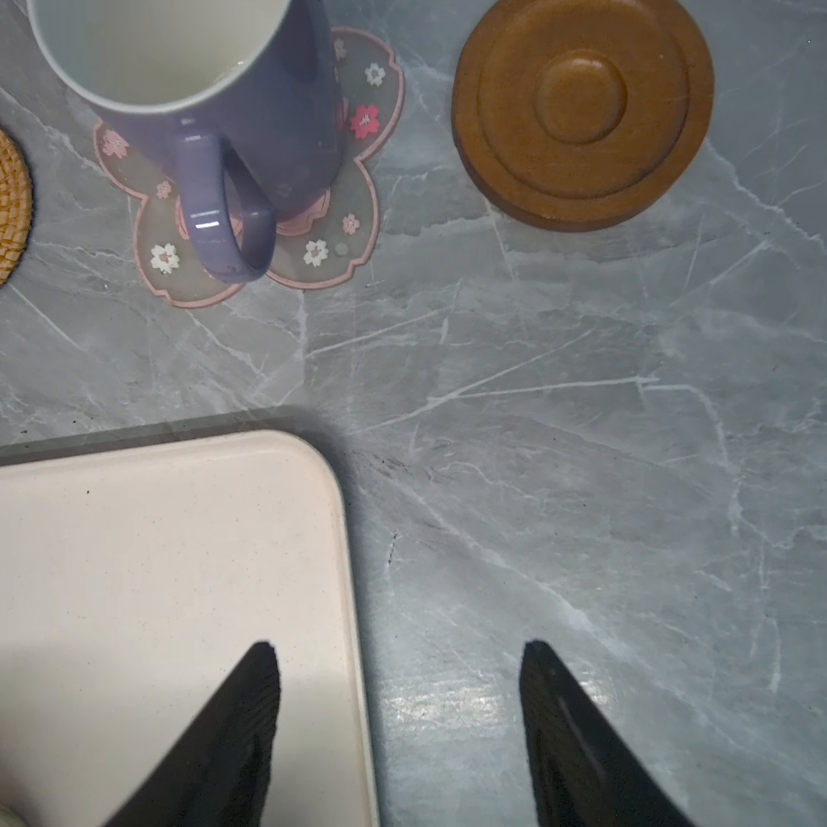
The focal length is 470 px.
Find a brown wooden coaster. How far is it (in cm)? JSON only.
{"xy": [582, 98], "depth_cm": 20.8}
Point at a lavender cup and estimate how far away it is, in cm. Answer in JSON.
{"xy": [196, 110], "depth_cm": 13.6}
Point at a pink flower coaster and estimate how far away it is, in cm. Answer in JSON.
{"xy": [329, 236], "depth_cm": 21.8}
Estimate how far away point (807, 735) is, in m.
0.185
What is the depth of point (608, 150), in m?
0.202
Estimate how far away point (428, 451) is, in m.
0.208
